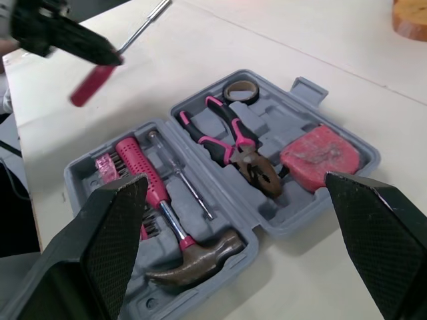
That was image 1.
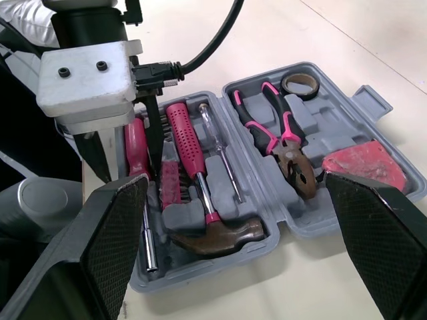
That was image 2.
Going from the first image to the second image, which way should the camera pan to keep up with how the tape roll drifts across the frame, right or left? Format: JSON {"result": "right"}
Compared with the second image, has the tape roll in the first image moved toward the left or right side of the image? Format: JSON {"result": "left"}
